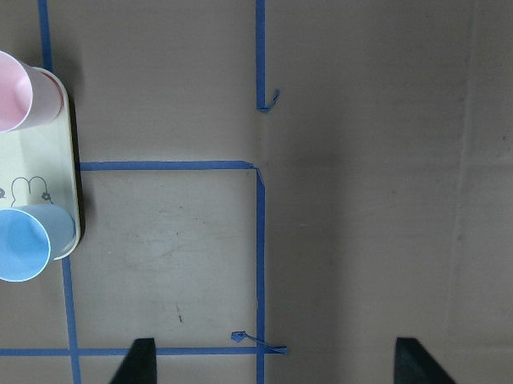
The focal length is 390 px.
What lateral offset separates the pink cup located at <4, 89> from the gripper's fingertips?
A: right: 28.6 cm B: left: 28.6 cm
B
Give the along-axis distance from the fingertip plane to the blue cup located at <19, 242>.
A: 28.6 cm B: 18.5 cm
A
Q: lateral offset of the blue cup located at <19, 242> from the end effector's fingertips.
A: left: 27.7 cm B: right: 27.7 cm
A
Depth to the pink cup located at <4, 89>, please.
A: 43.5 cm B: 25.2 cm C: 14.5 cm D: 75.3 cm
A
On the wrist camera, does the arm need to shift up or down to be pointed dead at the pink cup located at <4, 89>?
A: up B: down
A
